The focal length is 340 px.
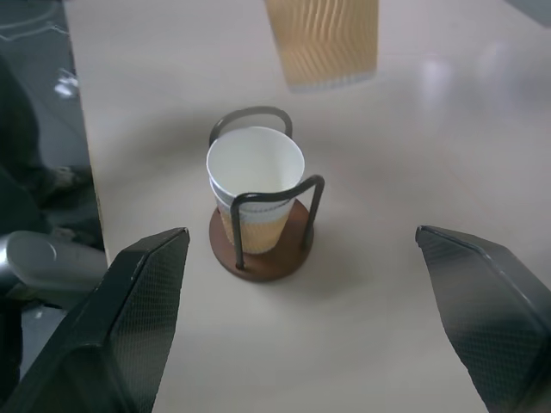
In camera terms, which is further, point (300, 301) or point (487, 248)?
point (300, 301)

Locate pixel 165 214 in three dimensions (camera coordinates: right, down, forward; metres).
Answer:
(-0.107, 0.008, 0.344)

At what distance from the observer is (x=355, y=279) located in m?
0.32

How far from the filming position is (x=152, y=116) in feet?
1.36

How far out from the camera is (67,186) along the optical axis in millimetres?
1192

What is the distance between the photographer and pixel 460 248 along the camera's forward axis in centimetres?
8.0

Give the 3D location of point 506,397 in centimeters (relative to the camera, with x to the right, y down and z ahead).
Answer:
(4.6, 3.7, 6.6)

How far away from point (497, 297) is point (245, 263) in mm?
256

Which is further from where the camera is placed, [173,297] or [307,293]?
[307,293]

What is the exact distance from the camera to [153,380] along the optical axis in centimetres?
7.2

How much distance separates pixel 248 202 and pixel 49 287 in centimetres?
33.1

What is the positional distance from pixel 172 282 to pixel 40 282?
1.332ft

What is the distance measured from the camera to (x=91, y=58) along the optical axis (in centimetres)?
46.4

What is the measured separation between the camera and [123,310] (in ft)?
0.20

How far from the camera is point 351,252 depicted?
330mm

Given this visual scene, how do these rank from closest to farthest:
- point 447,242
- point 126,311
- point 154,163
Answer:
1. point 126,311
2. point 447,242
3. point 154,163

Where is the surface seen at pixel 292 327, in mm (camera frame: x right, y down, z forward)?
(18, 104, 291)

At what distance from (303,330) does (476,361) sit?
22.9 centimetres

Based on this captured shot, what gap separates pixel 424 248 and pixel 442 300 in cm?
1.6

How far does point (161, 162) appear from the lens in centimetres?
37.9

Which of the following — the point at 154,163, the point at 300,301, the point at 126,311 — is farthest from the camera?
the point at 154,163

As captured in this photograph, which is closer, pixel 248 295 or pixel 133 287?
pixel 133 287

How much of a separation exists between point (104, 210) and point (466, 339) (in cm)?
34.2
